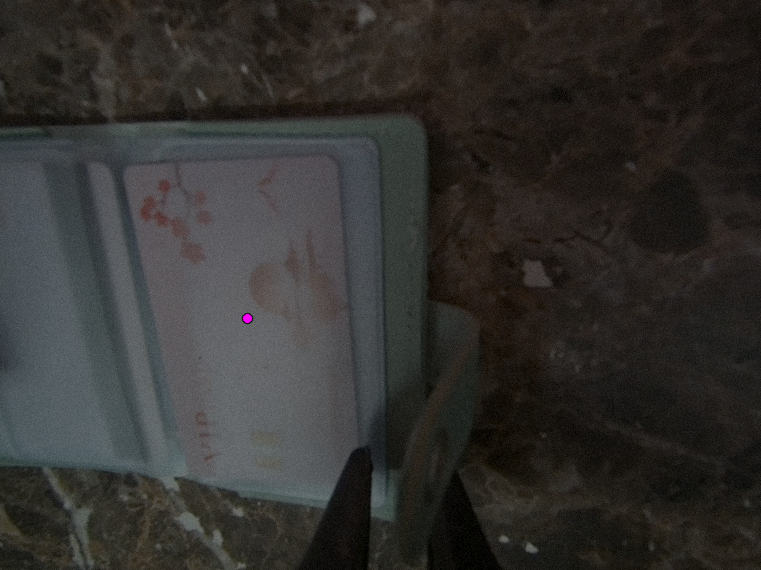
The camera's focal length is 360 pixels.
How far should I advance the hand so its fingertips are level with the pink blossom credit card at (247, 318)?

1.7 cm

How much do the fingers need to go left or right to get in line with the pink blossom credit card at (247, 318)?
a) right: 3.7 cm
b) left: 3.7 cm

b

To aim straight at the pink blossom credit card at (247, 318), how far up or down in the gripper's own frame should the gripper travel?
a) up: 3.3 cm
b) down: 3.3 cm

a

